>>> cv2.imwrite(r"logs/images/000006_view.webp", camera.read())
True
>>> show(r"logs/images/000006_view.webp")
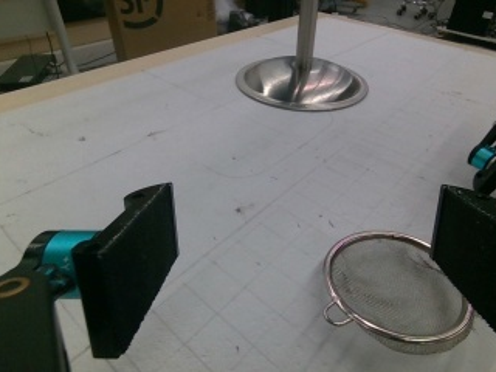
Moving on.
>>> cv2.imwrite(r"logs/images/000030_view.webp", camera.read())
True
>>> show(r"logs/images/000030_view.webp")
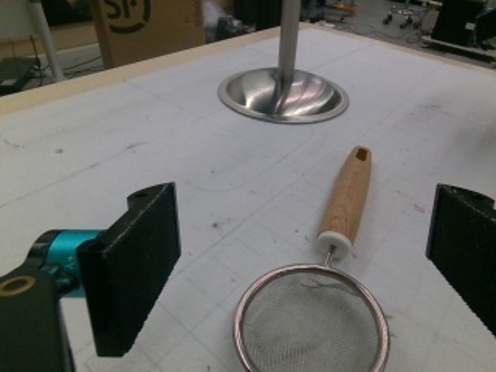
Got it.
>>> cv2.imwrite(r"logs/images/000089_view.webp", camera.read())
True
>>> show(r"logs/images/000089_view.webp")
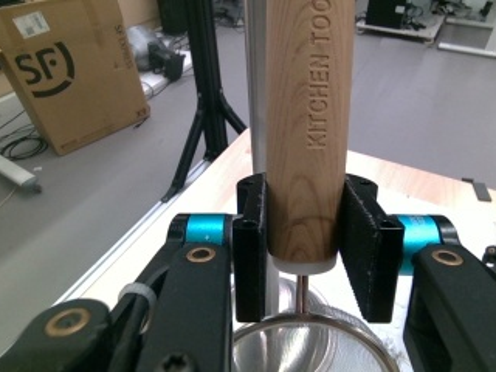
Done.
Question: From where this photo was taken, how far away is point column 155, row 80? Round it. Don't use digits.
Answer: Two hundred twenty-four centimetres

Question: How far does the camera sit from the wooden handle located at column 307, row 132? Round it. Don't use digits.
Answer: Nine centimetres

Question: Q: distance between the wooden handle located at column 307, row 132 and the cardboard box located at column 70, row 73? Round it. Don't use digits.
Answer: One hundred seventy-five centimetres

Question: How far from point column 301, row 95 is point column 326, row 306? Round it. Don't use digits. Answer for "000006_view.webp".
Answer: Twenty-four centimetres

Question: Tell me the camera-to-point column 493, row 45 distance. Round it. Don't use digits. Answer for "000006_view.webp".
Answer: Two hundred sixty-one centimetres

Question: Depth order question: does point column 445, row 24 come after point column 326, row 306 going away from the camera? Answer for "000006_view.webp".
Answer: Yes

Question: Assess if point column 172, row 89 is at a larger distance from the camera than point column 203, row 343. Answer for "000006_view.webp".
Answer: Yes

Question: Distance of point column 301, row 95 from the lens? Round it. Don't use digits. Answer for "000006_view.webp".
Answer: Thirty-four centimetres

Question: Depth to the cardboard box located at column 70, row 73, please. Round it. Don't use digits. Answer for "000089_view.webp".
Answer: One hundred fifty-six centimetres

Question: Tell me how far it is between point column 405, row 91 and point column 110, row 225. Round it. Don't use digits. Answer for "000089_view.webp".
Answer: One hundred ninety-one centimetres

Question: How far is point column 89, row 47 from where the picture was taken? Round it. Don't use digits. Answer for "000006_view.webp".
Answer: Two hundred thirty-three centimetres

